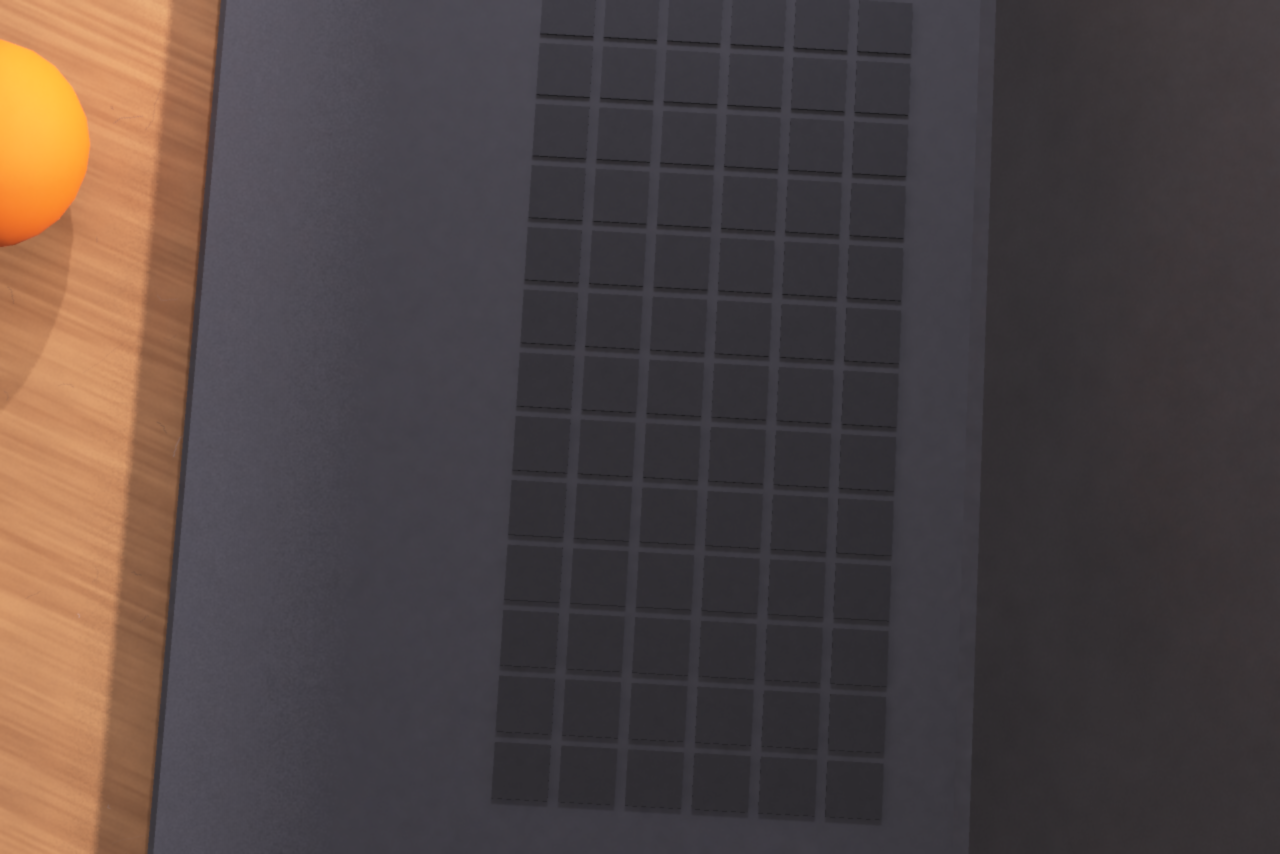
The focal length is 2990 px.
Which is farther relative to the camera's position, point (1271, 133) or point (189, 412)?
point (189, 412)

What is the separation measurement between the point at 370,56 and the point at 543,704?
0.201 metres

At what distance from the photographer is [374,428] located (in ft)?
2.861

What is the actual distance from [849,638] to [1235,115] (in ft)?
0.623

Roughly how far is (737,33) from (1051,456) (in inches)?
6.51

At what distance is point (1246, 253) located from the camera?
76.3 centimetres

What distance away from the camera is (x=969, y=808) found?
0.845 m

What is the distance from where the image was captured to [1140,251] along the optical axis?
806 mm

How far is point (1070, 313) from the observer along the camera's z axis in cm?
83.2

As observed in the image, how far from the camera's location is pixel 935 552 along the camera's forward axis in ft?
2.844

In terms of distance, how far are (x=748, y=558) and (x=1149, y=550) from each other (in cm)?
13.1

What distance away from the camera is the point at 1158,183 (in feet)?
2.632

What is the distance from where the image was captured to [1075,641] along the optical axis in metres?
0.808

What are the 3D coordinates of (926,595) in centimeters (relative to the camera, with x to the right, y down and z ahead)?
(8.3, 4.9, 86.4)

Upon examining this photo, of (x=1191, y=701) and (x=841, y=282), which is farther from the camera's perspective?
(x=841, y=282)

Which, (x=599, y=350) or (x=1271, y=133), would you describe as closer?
(x=1271, y=133)

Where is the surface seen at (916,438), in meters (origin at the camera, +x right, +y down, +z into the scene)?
(0.081, 0.003, 0.873)
